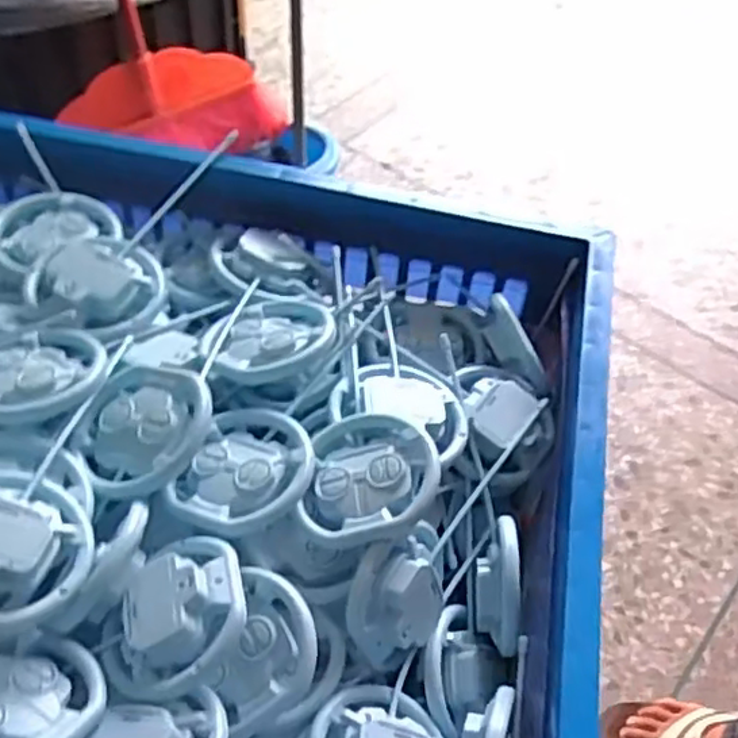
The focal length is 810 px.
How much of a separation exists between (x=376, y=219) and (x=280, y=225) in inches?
3.96

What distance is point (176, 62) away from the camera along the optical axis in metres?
1.346

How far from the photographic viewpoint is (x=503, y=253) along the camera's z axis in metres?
0.789

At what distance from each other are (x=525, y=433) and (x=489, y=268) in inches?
7.90

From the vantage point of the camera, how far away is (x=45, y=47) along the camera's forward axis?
4.196 ft

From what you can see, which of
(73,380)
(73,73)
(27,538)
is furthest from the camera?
(73,73)

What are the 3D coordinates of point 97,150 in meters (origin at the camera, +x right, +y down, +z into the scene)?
(-0.258, -0.201, 0.805)

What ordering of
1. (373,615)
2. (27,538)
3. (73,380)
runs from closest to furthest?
(27,538) < (373,615) < (73,380)

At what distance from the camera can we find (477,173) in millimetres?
1581

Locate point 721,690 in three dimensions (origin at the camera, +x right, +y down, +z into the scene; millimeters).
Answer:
(432, 397, 943)

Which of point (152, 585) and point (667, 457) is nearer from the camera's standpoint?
point (152, 585)

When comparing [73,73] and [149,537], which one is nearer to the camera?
[149,537]

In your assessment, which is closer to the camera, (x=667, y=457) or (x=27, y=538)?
(x=27, y=538)

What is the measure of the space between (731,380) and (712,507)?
261 mm

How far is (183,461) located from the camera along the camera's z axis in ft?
1.844

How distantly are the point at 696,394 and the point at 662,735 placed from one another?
592 millimetres

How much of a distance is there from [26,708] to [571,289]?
1.842 feet

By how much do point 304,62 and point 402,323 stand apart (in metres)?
1.070

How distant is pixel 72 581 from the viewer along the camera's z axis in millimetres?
477

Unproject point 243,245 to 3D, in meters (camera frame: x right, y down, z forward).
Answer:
(-0.115, -0.107, 0.764)

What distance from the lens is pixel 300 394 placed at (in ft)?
2.223

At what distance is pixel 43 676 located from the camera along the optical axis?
46.3 centimetres

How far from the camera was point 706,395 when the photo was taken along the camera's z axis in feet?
4.175
